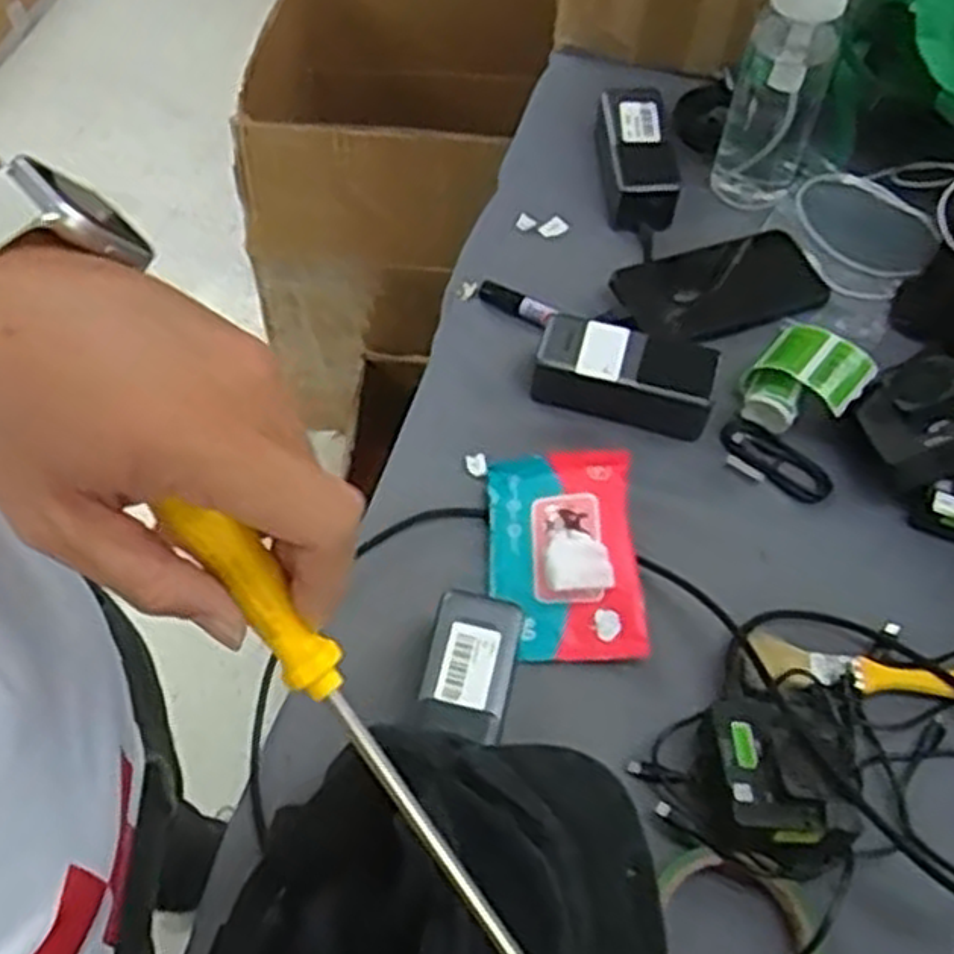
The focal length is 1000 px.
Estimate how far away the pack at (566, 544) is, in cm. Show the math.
Opposite edges: (566, 451), (568, 664)
Physical span: about 14.3 cm
Span in pixels = sqrt((568 - 566)^2 + (664 - 451)^2) = 213 px
Depth = focal length * physical span / span in pixels = 1000 * 14.3 / 213 = 67.1 cm
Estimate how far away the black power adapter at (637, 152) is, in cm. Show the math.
Opposite edges: (629, 89), (650, 233)
Physical span: about 12.2 cm
Span in pixels = sqrt((650 - 629)^2 + (233 - 89)^2) = 146 px
Depth = focal length * physical span / span in pixels = 1000 * 12.2 / 146 = 83.6 cm
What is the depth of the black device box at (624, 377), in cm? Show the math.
Opposite edges: (534, 354), (712, 398)
Physical span: about 13.4 cm
Span in pixels = sqrt((712 - 534)^2 + (398 - 354)^2) = 183 px
Depth = focal length * physical span / span in pixels = 1000 * 13.4 / 183 = 73.2 cm
